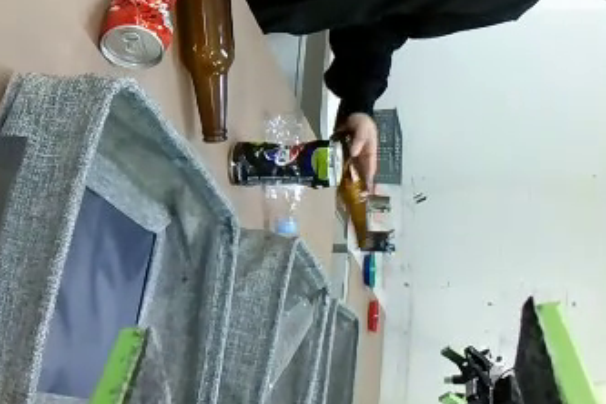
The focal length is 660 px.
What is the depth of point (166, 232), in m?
0.604
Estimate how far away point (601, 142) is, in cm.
332.7
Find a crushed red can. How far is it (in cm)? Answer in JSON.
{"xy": [137, 22], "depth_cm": 50.4}
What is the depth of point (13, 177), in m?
0.358
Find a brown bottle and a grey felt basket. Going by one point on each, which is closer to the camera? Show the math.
Brown bottle: at (206, 0), depth ≈ 63.7 cm
Grey felt basket: at (64, 137), depth ≈ 35.5 cm
Compare the depths: 35.5 < 63.7
Closer to the camera: grey felt basket
